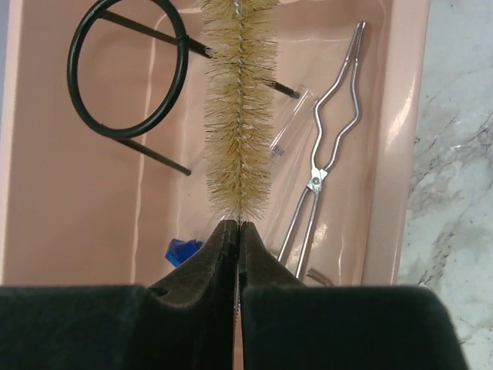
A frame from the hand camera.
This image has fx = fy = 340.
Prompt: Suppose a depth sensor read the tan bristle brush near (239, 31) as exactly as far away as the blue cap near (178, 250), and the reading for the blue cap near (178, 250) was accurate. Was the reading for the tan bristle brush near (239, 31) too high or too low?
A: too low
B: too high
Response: B

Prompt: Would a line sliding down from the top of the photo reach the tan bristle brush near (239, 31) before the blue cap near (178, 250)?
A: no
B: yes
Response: B

